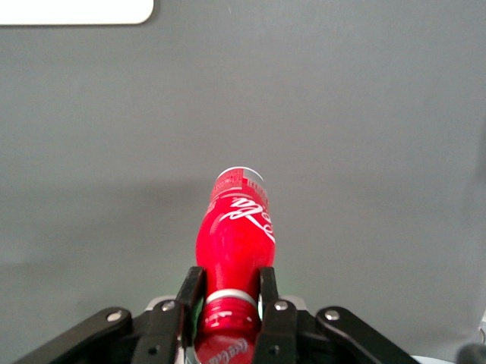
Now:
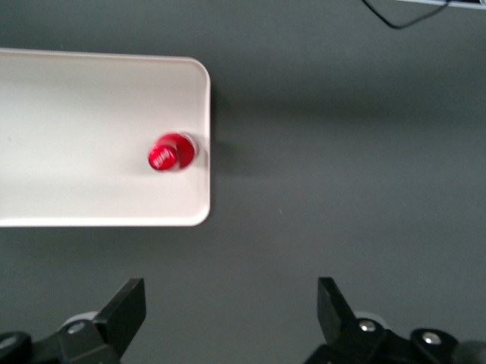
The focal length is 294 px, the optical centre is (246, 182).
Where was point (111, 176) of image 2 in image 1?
out of view
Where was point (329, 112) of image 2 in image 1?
out of view
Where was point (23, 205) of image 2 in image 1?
out of view
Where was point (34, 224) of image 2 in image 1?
out of view
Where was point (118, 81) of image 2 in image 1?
out of view
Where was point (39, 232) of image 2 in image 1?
out of view
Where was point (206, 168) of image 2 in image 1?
out of view
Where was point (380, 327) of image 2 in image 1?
on the gripper
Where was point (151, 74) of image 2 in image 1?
out of view
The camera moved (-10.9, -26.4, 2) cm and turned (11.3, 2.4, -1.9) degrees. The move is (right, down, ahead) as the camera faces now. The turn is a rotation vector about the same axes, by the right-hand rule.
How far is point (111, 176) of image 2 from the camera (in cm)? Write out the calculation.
In image 1: out of view, so can't triangulate
Estimated depth ≈ 47.1 cm
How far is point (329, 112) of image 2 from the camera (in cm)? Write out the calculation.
In image 1: out of view, so can't triangulate
Estimated depth ≈ 49.8 cm
